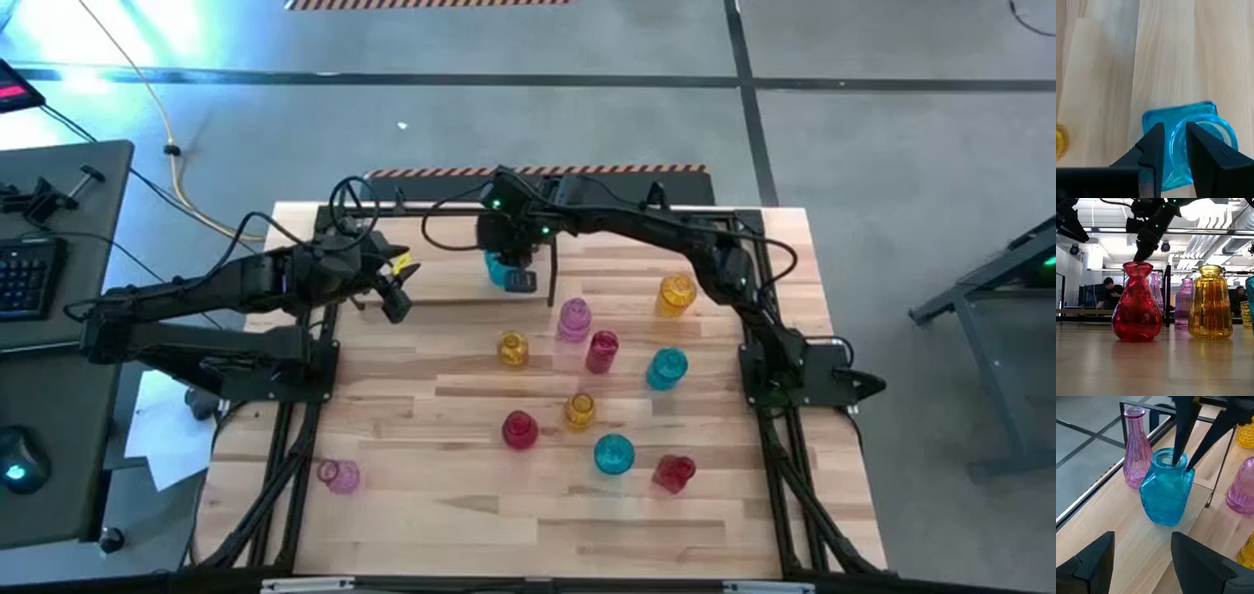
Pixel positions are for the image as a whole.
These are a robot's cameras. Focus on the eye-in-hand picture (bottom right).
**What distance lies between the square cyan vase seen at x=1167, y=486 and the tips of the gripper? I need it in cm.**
15.7 cm

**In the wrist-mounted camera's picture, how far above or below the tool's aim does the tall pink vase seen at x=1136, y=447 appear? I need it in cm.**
3.5 cm up

